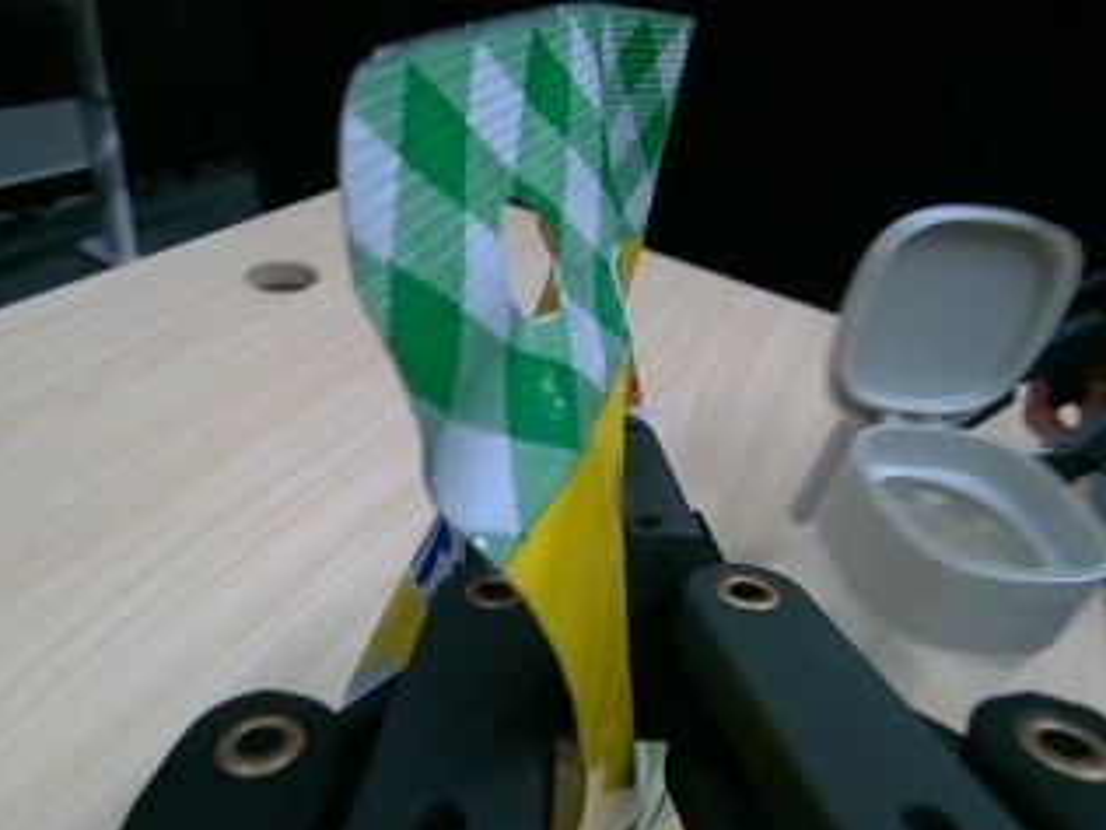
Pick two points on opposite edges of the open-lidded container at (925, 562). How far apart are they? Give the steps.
Physical span ≈ 14.1 cm
Edge pixels: (916, 216), (972, 650)
Apparent span = √((972 − 916)² + (650 − 216)²) = 438 px
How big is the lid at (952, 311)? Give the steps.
Physical span ≈ 7.6 cm
Edge pixels: (847, 294), (1054, 329)
Apparent span = √((1054 − 847)² + (329 − 294)²) = 210 px
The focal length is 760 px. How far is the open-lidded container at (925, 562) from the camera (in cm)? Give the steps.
Depth = focal length × physical span / apparent span = 760 × 14.1 / 438 = 24.5 cm
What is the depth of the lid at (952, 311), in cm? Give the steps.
Depth = focal length × physical span / apparent span = 760 × 7.6 / 210 = 27.5 cm
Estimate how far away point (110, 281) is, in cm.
49.5
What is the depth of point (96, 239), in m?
2.044
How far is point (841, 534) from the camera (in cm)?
25.4
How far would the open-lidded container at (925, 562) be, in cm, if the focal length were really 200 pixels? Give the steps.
Depth = focal length × physical span / apparent span = 200 × 14.1 / 438 = 6.4 cm
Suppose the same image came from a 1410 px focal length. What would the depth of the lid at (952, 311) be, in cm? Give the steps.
Depth = focal length × physical span / apparent span = 1410 × 7.6 / 210 = 51.0 cm
